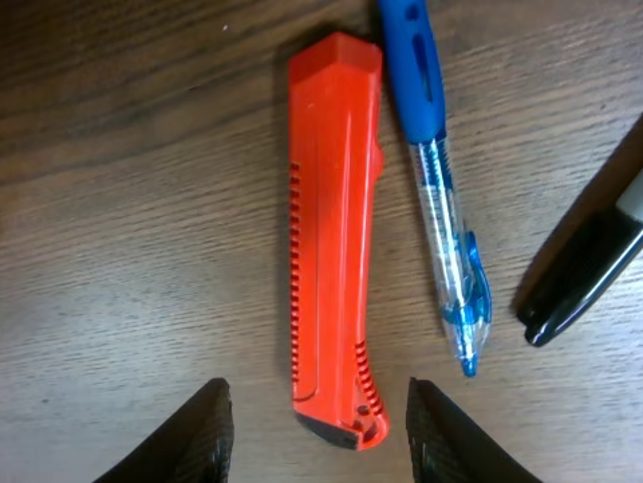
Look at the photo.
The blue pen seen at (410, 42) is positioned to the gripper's right.
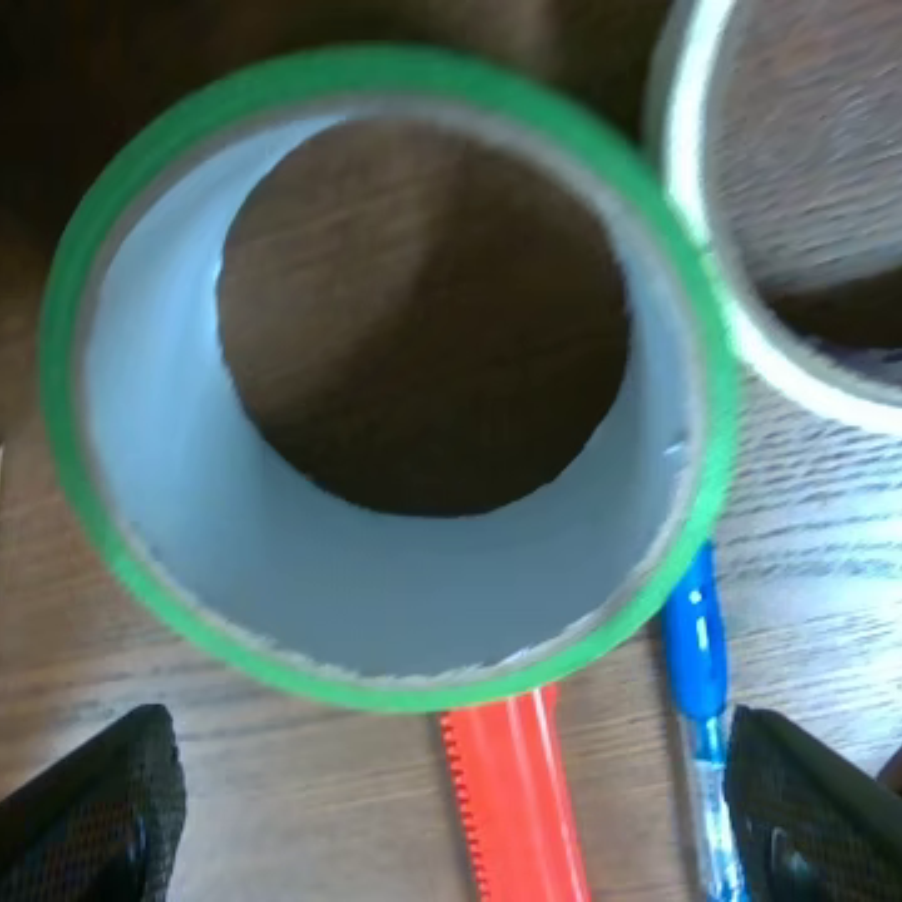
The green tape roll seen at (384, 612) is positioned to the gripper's left.
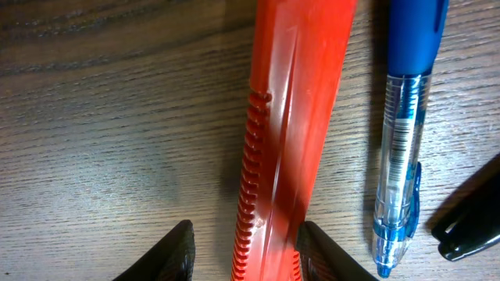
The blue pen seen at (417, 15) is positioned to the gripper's right.
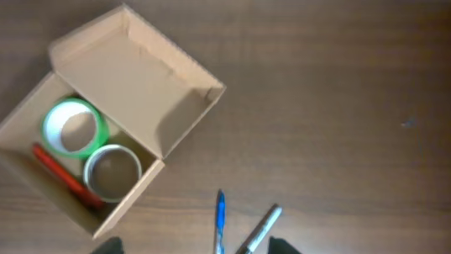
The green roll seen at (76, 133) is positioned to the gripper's left.
